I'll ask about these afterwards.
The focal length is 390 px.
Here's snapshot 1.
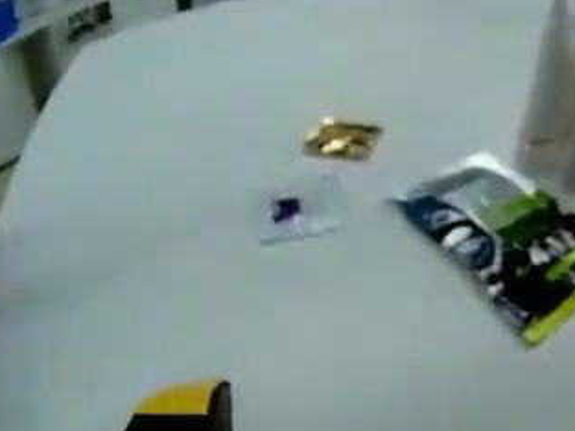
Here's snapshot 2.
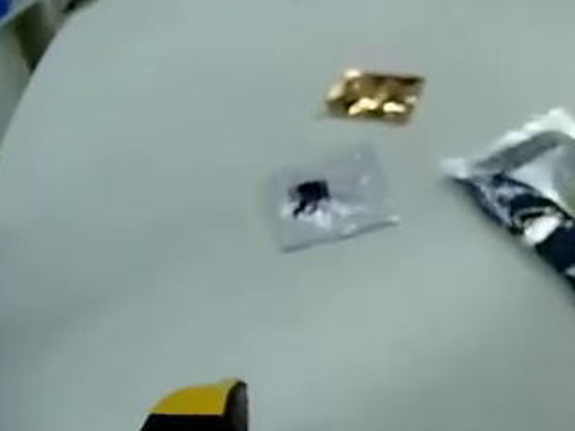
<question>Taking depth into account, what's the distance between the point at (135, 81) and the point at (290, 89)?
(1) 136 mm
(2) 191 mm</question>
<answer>2</answer>
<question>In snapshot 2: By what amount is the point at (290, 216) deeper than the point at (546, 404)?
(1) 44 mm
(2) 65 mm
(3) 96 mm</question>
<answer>3</answer>
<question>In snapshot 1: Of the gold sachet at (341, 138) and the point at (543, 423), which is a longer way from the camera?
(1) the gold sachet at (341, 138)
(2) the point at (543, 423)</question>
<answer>1</answer>
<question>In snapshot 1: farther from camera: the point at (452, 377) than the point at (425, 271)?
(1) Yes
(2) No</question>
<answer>2</answer>
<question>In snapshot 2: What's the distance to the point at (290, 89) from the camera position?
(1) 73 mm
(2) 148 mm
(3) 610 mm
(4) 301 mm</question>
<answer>4</answer>
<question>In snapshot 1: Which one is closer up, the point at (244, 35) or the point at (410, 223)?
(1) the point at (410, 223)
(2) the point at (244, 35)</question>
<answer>1</answer>
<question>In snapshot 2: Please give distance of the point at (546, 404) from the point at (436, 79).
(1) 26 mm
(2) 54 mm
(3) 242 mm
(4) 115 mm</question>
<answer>3</answer>
